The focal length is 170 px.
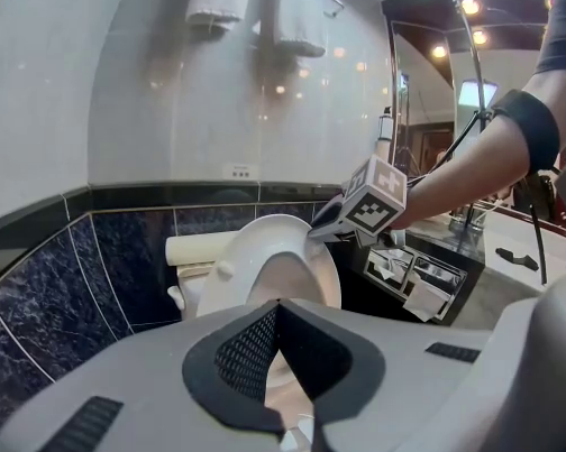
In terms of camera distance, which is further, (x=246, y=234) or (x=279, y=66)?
(x=279, y=66)

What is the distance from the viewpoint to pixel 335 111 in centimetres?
52.9

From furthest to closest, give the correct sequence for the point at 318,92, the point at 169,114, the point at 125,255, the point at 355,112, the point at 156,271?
the point at 355,112 → the point at 318,92 → the point at 156,271 → the point at 125,255 → the point at 169,114

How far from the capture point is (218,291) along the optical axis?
0.289 meters

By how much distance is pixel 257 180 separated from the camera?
481 mm

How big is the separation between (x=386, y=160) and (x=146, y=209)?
1025mm

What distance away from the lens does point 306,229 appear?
0.363 metres

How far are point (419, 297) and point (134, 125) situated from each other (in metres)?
0.898

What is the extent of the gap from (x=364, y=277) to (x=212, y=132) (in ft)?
2.275

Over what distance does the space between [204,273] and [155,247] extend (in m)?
0.173

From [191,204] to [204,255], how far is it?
0.139 meters

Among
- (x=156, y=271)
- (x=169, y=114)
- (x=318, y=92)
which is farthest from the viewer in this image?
(x=318, y=92)

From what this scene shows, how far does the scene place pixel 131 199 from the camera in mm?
329

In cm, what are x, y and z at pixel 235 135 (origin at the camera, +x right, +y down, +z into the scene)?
(-12.6, -24.2, 40.5)

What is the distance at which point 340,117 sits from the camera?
548mm

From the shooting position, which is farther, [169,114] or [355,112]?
[355,112]

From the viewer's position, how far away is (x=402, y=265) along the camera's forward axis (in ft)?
1.546

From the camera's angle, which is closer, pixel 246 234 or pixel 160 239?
pixel 246 234

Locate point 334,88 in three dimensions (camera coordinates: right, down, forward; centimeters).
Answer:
(19.1, -49.7, 49.3)

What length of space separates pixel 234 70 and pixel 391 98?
2.642ft

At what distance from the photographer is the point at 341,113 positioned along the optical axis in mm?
546

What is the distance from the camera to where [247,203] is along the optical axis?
488 mm

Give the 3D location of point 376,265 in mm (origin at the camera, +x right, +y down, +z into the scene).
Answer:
(324, 139, 546)
